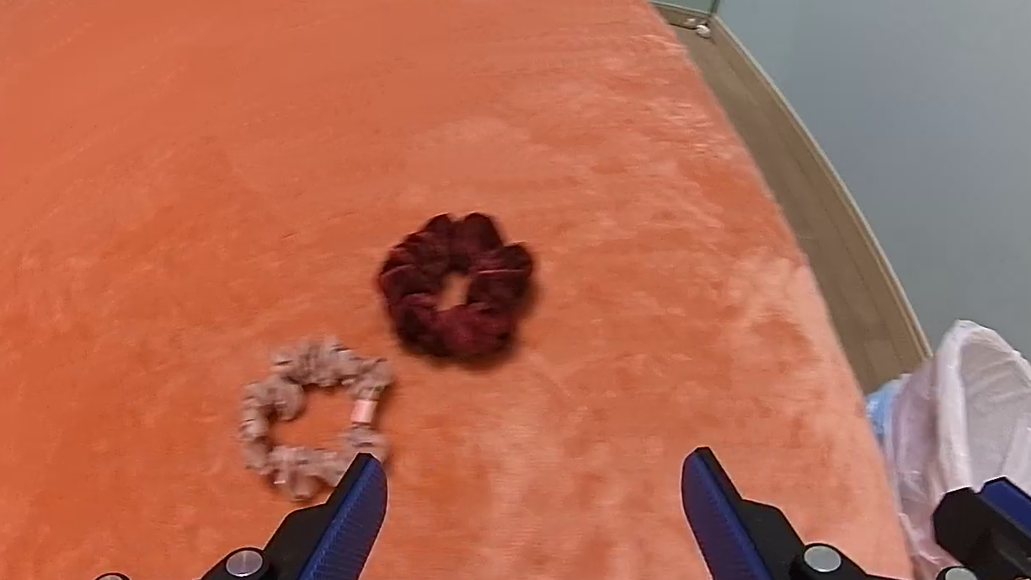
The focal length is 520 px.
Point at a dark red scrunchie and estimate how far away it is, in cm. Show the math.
Position in the image: (475, 328)
Edges: (386, 261), (522, 306)
Apparent size = √((522 - 386)² + (306 - 261)²) = 143 px
True size ≈ 7.1 cm
Distance from the camera = focal length × true size / apparent size = 520 × 7.1 / 143 = 25.8 cm
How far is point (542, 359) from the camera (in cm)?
25.8
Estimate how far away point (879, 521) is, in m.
0.238
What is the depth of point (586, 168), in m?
0.345
